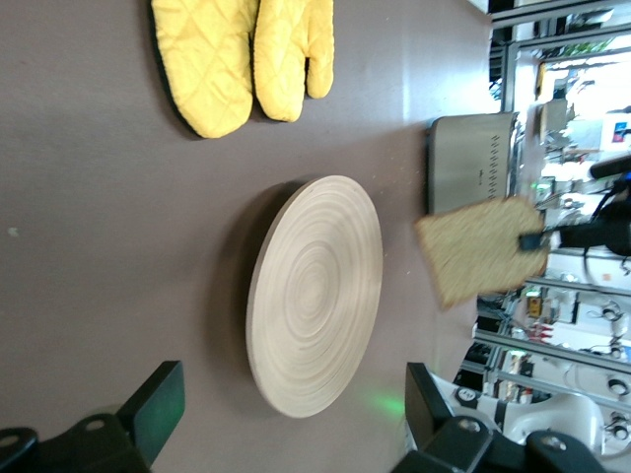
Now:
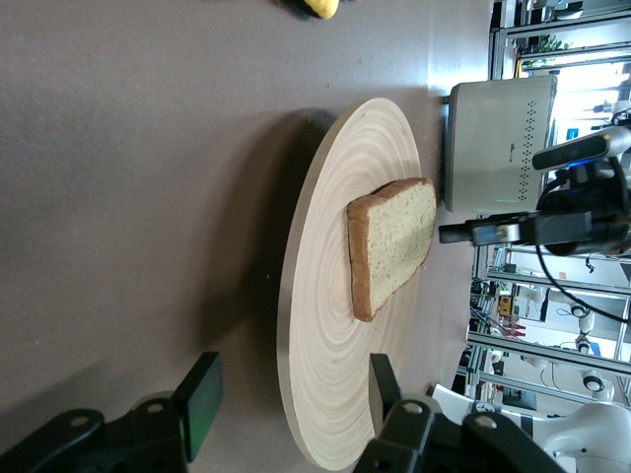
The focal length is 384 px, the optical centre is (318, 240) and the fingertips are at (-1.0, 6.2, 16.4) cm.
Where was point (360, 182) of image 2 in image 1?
[320, 227]
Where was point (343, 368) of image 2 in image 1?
[310, 353]
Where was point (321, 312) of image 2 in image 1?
[289, 315]
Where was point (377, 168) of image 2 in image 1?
[335, 215]
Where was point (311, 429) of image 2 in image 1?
[281, 394]
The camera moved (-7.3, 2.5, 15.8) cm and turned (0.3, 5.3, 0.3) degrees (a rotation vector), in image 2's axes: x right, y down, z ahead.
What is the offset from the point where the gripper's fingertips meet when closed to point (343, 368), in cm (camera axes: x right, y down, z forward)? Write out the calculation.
In image 1: (310, 353)
Lens distortion: small
Without the rotation = (310, 353) rotated by (-0.3, -5.3, -0.3) degrees = (275, 356)
Shift in x = 275 - 343 = -68 px
Pixels from centre = 275 - 318 = -43 px
Depth = (focal length * move right - pixels from centre * move ahead) / shift = (384 * (-7.3) - (-43) * 15.8) / (-68) = (-2803.2 - (-679.4)) / (-68) = -2123.8 / (-68) = 31.2 cm
Right of the camera = (x - centre x) * depth / focal length = (343 - 318) * 31.2 / 384 = 2.0 cm
Down from the camera = (y - centre y) * depth / focal length = (368 - 240) * 31.2 / 384 = 10.4 cm
From the fingertips = (right, down, depth) - fingertips = (2.0, 10.4, 31.2) - (-1.0, 6.2, 16.4) = (3.0, 4.2, 14.8) cm
Would the fingertips close on that exact spot? no
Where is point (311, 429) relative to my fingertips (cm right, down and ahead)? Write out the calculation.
In image 1: (281, 394)
Lens distortion: small
Without the rotation = (281, 394) rotated by (-0.3, -5.3, -0.3) degrees = (245, 399)
Shift in x = 245 - 311 = -66 px
Pixels from centre = 245 - 318 = -73 px
Depth = (focal length * move right - pixels from centre * move ahead) / shift = (384 * (-7.3) - (-73) * 15.8) / (-66) = (-2803.2 - (-1153.4)) / (-66) = -1649.8 / (-66) = 25.0 cm
Right of the camera = (x - centre x) * depth / focal length = (311 - 318) * 25.0 / 384 = -0.5 cm
Down from the camera = (y - centre y) * depth / focal length = (429 - 240) * 25.0 / 384 = 12.3 cm
From the fingertips = (right, down, depth) - fingertips = (-0.5, 12.3, 25.0) - (-1.0, 6.2, 16.4) = (0.5, 6.1, 8.6) cm
Would the fingertips close on that exact spot? no
